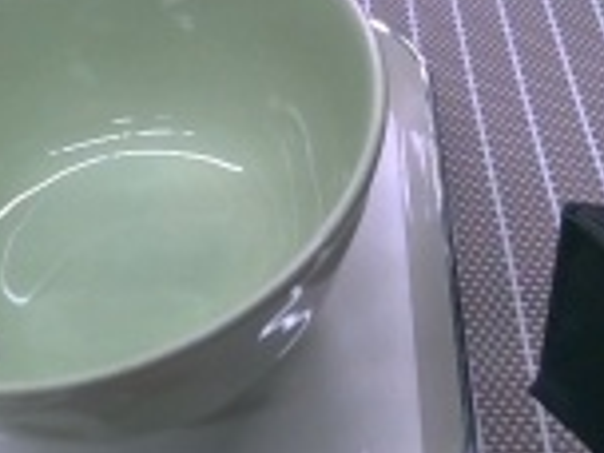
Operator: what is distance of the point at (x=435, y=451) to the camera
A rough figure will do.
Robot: around 7 in
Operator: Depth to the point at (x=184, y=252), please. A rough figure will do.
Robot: around 8 in
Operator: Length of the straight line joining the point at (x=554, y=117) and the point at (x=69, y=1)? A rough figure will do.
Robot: around 5 in
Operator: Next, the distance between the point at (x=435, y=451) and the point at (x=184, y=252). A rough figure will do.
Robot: around 3 in
